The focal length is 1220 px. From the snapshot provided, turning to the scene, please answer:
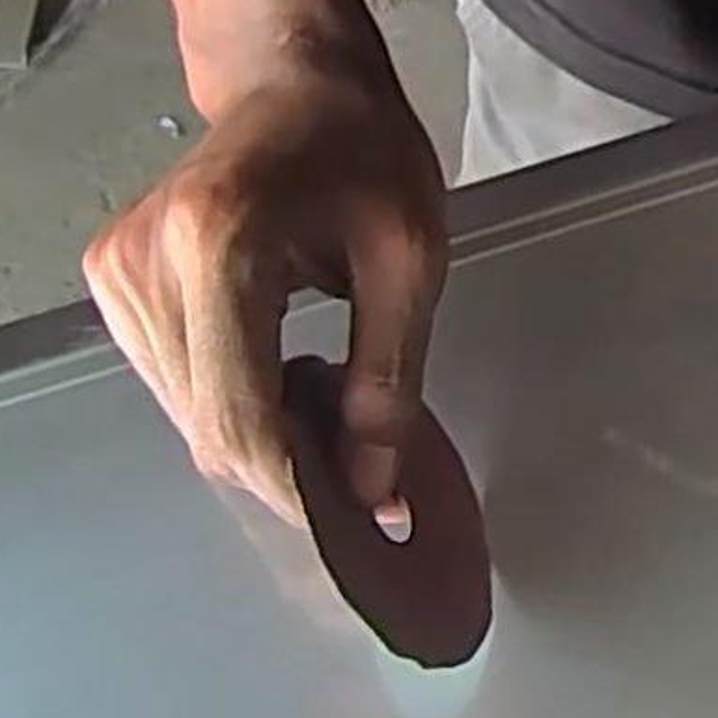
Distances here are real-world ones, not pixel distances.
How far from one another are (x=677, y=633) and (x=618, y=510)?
0.131 feet

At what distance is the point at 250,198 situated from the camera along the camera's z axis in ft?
0.929

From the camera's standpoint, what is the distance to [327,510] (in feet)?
0.966

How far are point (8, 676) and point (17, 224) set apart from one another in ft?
3.821

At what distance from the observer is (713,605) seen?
0.326 metres

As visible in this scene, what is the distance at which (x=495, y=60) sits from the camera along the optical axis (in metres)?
0.531

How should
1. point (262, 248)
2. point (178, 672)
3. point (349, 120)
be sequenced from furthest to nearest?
1. point (178, 672)
2. point (349, 120)
3. point (262, 248)

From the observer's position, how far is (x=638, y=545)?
0.339m

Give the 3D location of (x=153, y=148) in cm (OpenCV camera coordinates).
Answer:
(-23.5, -24.3, 148.1)

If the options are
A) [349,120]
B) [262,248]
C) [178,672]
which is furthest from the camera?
[178,672]

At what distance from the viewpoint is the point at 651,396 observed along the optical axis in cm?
36.2

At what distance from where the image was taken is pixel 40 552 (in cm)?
37.3

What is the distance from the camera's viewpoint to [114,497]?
1.256 ft

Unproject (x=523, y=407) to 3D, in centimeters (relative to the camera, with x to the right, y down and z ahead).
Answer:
(4.9, 1.5, 36.2)

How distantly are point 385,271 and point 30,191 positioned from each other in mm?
1246

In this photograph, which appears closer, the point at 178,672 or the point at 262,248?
the point at 262,248

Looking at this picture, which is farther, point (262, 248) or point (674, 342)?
point (674, 342)

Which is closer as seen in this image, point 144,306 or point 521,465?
point 144,306

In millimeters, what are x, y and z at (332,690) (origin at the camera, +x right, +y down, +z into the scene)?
(-7, 91, 330)

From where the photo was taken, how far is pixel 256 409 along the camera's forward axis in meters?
0.277

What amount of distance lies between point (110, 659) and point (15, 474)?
0.240 feet

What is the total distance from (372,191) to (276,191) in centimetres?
2.4

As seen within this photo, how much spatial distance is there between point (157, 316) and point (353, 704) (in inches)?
4.62
